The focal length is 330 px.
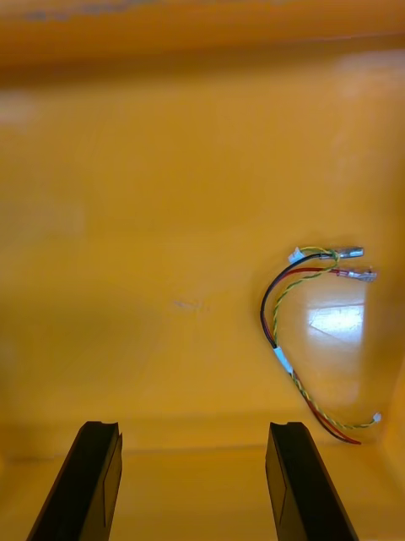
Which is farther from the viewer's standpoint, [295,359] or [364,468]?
[364,468]

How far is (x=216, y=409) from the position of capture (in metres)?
0.240

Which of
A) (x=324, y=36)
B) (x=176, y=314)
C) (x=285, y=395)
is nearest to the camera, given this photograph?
(x=324, y=36)

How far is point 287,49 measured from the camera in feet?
0.449

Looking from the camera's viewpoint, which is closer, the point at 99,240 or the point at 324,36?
the point at 324,36

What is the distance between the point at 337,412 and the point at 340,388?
0.026 m

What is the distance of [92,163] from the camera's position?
158 millimetres

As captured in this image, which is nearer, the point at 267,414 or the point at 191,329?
the point at 191,329

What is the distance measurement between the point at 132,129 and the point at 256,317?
12.4cm

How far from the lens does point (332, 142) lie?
154 mm

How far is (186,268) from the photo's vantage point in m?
0.185

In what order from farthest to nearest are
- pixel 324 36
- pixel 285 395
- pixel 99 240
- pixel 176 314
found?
pixel 285 395
pixel 176 314
pixel 99 240
pixel 324 36

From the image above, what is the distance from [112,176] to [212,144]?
50mm

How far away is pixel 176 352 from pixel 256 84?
0.155 m

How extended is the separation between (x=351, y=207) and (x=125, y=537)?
0.252 m

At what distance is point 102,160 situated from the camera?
0.516ft

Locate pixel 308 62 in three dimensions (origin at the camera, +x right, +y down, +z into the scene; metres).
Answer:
(0.048, -0.087, 0.139)

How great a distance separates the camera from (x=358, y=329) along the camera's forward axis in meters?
0.206

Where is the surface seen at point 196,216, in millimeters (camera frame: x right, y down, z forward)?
(0, -27, 171)

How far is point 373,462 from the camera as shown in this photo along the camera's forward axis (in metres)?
0.248

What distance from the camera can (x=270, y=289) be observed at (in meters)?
0.190

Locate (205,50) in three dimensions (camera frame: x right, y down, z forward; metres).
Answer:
(0.004, -0.091, 0.137)

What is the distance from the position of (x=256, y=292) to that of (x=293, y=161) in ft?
0.242
